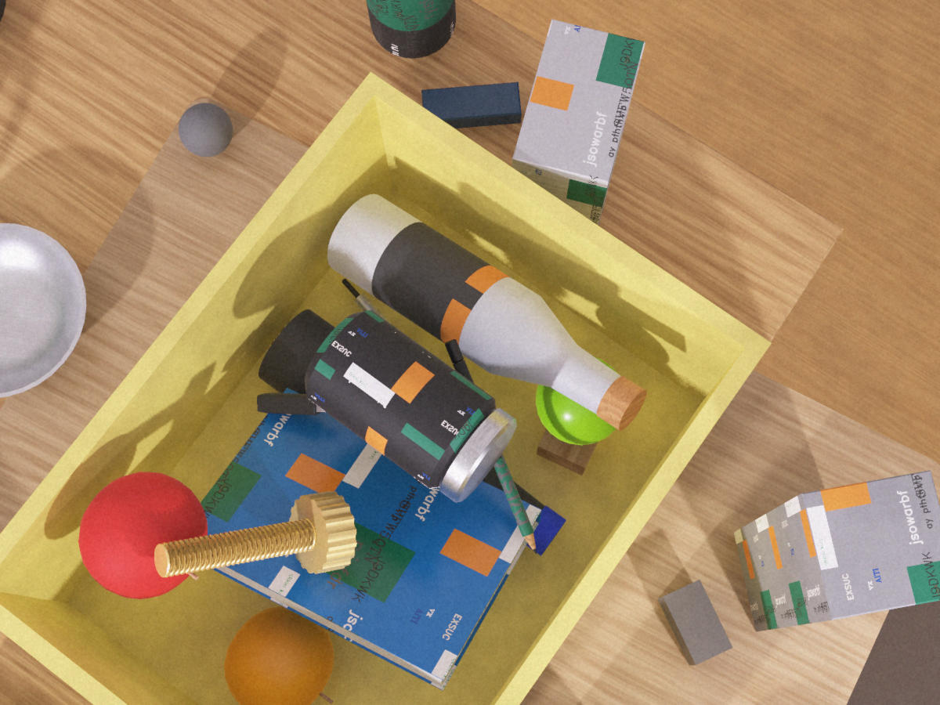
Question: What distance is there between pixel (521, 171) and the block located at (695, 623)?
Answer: about 32.2 cm

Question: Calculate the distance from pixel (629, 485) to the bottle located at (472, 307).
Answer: about 19.1 cm

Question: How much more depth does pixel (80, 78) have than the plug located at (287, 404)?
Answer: about 14.8 cm

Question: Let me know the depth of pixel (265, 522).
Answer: about 85.5 cm

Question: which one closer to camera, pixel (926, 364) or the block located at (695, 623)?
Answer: the block located at (695, 623)

